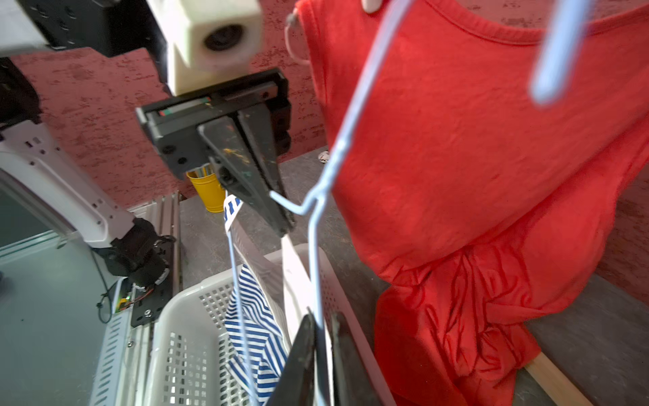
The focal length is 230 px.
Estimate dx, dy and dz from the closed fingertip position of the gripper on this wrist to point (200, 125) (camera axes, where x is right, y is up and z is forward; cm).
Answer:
(-7.6, 9.4, 4.8)

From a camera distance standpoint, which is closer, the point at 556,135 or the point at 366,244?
the point at 556,135

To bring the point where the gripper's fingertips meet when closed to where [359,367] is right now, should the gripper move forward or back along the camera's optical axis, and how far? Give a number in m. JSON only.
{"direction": "back", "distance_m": 0.027}

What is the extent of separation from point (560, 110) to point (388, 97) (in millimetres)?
165

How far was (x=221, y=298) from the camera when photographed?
382mm

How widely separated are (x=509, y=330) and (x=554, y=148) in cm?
24.7

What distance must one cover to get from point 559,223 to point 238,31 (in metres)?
0.418

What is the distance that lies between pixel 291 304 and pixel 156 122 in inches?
5.58

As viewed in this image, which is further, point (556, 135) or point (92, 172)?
point (92, 172)

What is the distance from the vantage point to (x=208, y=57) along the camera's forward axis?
4.10 inches

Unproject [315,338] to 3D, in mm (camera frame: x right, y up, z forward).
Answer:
(-2, -47, 82)

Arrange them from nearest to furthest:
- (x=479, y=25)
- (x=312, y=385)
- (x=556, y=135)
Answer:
(x=312, y=385)
(x=479, y=25)
(x=556, y=135)

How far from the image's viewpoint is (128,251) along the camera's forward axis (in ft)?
1.338

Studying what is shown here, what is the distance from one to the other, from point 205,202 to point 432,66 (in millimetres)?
621

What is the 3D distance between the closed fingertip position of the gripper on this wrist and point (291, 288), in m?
0.072

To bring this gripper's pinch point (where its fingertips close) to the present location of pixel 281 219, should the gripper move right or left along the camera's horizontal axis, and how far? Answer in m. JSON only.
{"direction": "left", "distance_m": 0.026}

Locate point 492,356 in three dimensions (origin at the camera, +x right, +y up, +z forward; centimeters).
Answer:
(24.2, -20.6, 31.9)

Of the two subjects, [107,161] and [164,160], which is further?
[107,161]

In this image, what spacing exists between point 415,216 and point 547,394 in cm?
30.1

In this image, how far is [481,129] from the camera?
22.2 cm

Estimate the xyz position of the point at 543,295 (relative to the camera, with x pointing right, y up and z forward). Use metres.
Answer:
(0.311, -0.125, 0.316)

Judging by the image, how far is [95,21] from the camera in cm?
16.5

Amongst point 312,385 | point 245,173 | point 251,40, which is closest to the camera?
point 312,385

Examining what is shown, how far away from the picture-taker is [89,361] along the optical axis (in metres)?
0.404

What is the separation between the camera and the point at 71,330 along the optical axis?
44.7cm

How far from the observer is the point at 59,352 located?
420 millimetres

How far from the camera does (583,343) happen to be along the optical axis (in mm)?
348
